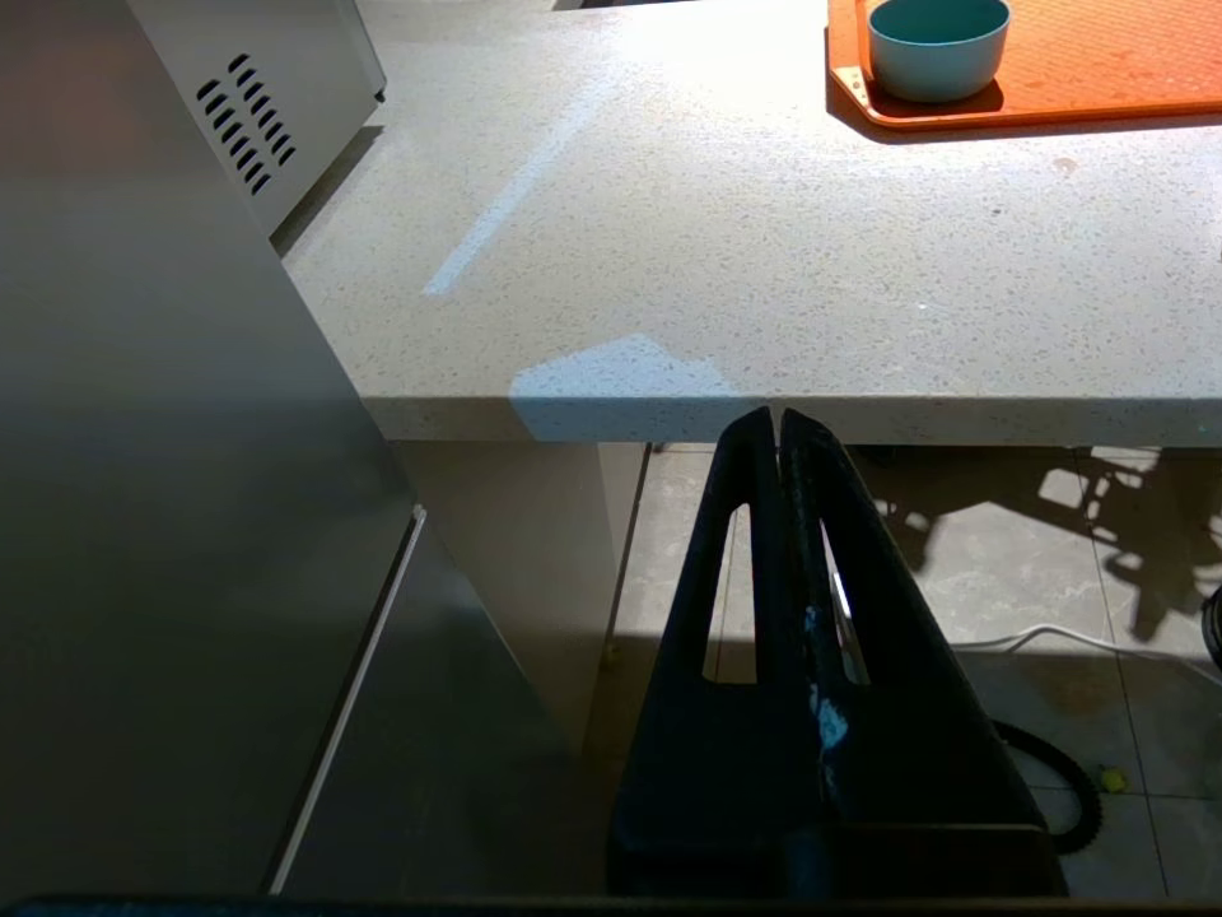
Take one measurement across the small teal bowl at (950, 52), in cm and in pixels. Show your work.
Physical size: about 9.9 cm
Edge pixels: (871, 52), (1002, 52)
Apparent size = 1002 - 871 = 131 px
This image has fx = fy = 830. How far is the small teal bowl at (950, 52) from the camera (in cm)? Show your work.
Distance = focal length * physical size / apparent size = 830 * 9.9 / 131 = 62.7 cm
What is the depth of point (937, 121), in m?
0.618
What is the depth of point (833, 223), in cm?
56.9
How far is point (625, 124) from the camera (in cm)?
69.5
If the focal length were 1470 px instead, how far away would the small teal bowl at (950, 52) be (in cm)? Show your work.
Distance = focal length * physical size / apparent size = 1470 * 9.9 / 131 = 111.1 cm
